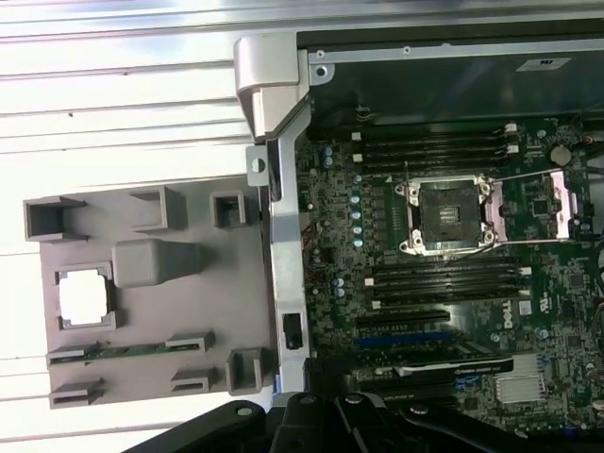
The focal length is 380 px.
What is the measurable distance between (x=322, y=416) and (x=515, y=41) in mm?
232

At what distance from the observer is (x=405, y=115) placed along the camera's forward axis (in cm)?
35.0

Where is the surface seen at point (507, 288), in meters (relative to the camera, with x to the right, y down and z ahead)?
(0.199, 0.054, 0.356)

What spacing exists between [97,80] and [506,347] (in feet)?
1.598

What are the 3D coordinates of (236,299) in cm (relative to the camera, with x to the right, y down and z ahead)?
(-6.3, 6.6, 36.7)

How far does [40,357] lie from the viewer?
36.6 centimetres

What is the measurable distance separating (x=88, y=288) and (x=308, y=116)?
26.8cm

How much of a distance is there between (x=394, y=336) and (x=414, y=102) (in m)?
0.212

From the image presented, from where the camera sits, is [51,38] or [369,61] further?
[51,38]

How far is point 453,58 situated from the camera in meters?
0.216

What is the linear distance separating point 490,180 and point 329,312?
201mm

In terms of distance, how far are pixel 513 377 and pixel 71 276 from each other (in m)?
0.429

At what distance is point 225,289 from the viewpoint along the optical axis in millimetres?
367

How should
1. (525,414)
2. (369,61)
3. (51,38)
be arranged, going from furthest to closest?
1. (51,38)
2. (525,414)
3. (369,61)

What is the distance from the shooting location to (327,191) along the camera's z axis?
14.22 inches

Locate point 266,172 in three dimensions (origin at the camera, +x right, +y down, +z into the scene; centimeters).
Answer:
(-2.0, -3.6, 22.4)

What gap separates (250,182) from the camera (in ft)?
0.733

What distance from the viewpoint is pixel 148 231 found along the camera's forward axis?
1.150ft

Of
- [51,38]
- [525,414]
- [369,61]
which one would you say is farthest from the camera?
[51,38]

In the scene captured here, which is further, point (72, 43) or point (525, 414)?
point (72, 43)

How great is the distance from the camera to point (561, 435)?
0.357m

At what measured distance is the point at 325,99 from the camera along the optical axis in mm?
285
